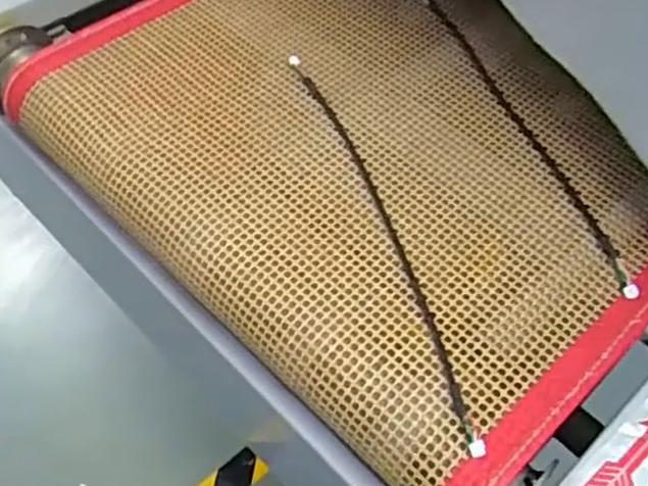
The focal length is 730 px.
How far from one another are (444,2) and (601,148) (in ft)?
0.510

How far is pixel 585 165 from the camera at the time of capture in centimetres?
45.6

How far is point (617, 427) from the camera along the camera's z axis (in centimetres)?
33.4

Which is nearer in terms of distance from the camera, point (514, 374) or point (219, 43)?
point (514, 374)

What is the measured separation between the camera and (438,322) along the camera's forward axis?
1.247 ft

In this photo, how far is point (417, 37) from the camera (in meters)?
0.522

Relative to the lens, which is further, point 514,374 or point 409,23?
point 409,23

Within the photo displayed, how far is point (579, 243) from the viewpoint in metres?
0.418

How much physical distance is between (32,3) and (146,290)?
8.81 inches

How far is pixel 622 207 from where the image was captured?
436mm

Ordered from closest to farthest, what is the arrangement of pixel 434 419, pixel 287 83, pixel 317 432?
pixel 434 419
pixel 317 432
pixel 287 83

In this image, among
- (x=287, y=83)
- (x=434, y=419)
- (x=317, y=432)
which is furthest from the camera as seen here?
(x=287, y=83)

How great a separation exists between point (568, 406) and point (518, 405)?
0.024 m

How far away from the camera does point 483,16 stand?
1.623 feet

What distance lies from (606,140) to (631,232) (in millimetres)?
62

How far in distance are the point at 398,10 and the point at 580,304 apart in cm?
26.1

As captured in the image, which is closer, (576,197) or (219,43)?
(576,197)

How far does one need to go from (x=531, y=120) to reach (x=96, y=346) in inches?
32.93

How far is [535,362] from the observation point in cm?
37.0

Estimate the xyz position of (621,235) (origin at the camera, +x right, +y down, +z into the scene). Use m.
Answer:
(0.171, -0.004, 0.423)

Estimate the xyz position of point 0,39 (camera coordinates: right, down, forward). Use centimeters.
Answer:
(-22.3, -14.0, 50.0)

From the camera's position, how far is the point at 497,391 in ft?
1.179

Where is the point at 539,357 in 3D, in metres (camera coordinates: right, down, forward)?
(0.109, 0.058, 0.372)
